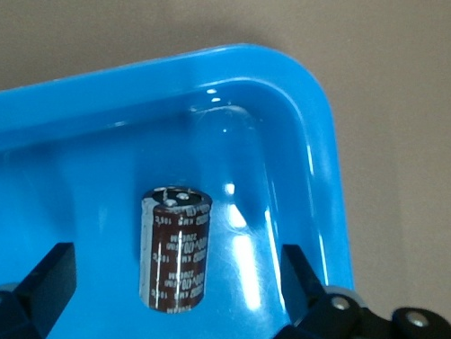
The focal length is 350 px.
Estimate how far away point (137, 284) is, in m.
0.17
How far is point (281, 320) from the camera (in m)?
0.18
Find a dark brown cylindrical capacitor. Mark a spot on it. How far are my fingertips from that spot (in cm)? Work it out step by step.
Where the fingertips would meet: pixel (177, 264), depth: about 16.4 cm
Dark brown cylindrical capacitor: pixel (175, 212), depth: about 13.7 cm
Forward = object depth - fingertip depth = 13.7 - 16.4 = -2.7 cm
Right of the fingertips: about 0.1 cm
Down from the fingertips: about -3.1 cm
Total distance = sqrt(forward^2 + right^2 + down^2) = sqrt((-2.7)^2 + 0.1^2 + (-3.1)^2) = 4.1 cm
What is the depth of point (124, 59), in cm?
15.4
